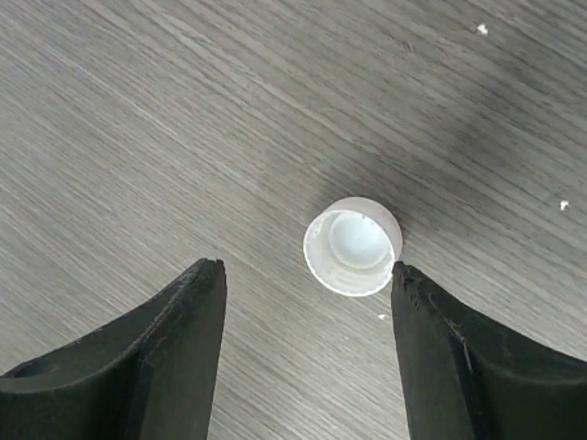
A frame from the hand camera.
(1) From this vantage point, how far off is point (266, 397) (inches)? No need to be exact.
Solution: about 9 inches
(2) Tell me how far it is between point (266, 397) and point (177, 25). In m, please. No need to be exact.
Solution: about 0.16 metres
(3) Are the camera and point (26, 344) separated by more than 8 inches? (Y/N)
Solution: Y
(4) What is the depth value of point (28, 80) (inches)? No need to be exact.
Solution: about 8 inches
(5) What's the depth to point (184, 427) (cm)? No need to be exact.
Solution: about 11 centimetres
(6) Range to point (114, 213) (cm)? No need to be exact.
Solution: about 22 centimetres
